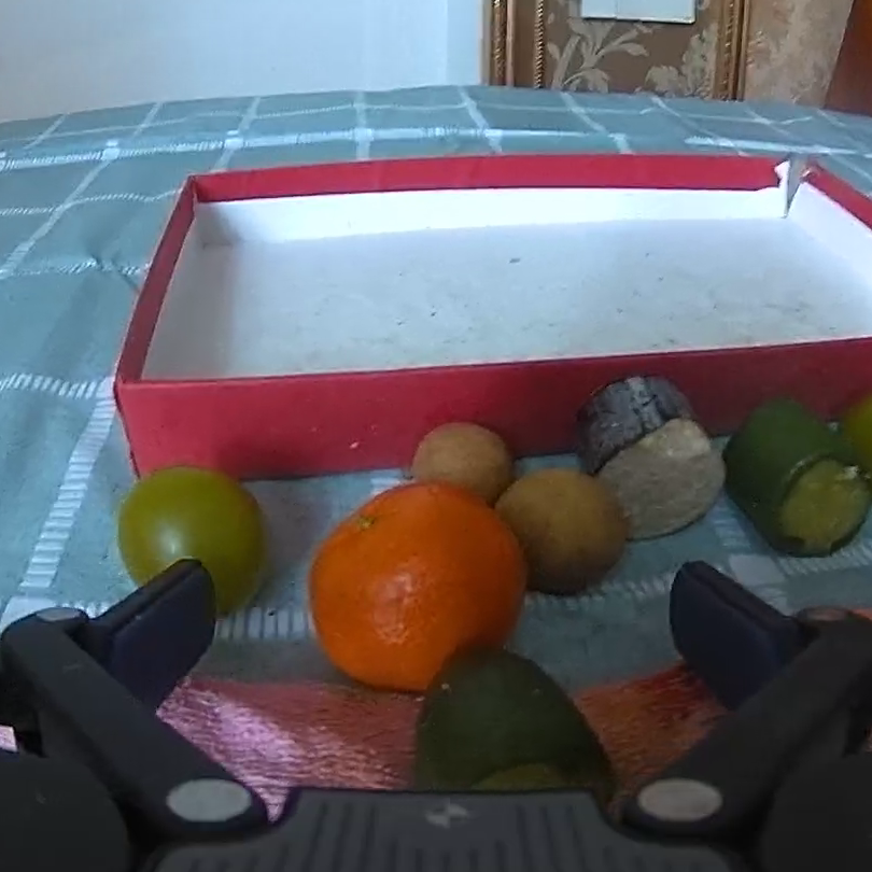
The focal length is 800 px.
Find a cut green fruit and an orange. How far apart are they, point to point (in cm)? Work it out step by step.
Cut green fruit: at (792, 474), depth ≈ 18.6 cm
Orange: at (422, 576), depth ≈ 14.4 cm
Offset in the image plane ≈ 9.2 cm
Depth offset = 18.6 − 14.4 = 4.2 cm
Total distance = √(offset in the image plane² + depth offset²) = √(9.2² + 4.2²) = 10.1 cm
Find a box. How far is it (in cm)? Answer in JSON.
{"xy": [320, 313], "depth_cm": 30.1}
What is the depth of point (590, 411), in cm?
20.7
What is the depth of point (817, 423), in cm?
19.7
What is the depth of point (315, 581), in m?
0.151
